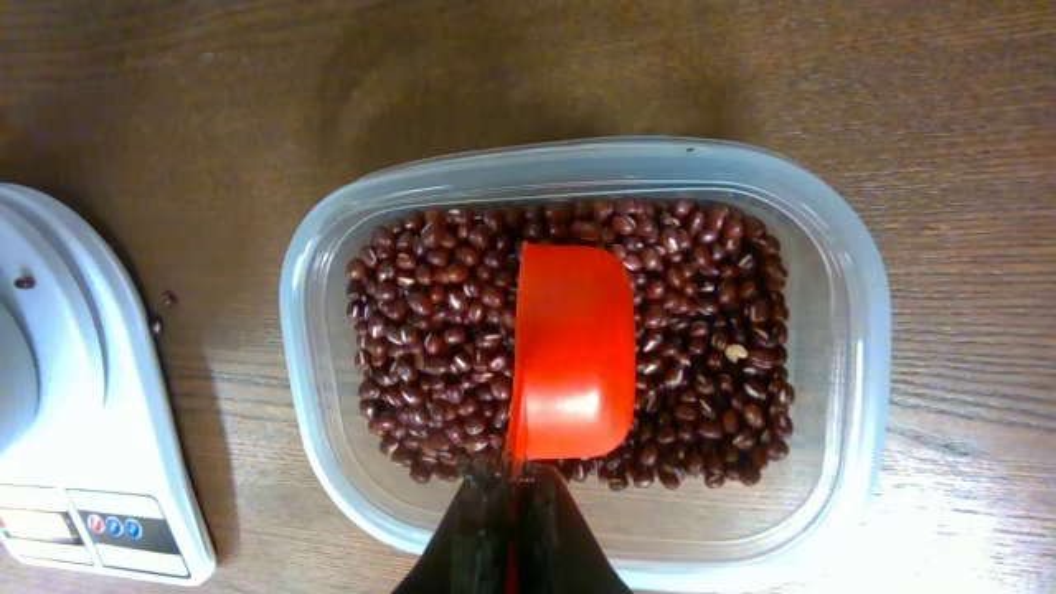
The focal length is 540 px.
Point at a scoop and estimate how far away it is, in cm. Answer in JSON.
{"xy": [573, 362], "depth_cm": 12.3}
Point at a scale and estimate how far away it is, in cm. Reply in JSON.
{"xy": [101, 513], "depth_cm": 29.0}
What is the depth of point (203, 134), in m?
0.244
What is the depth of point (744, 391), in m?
0.159
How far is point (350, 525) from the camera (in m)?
0.267
